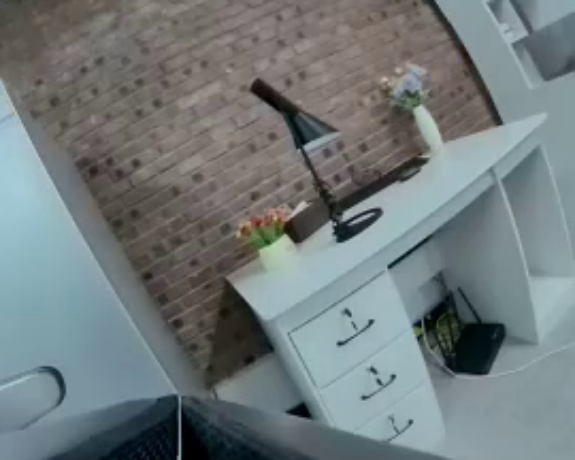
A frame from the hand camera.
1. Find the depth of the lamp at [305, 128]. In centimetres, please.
about 94.9 centimetres
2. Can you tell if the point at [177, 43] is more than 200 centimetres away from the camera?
no
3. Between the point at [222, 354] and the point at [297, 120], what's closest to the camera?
the point at [297, 120]
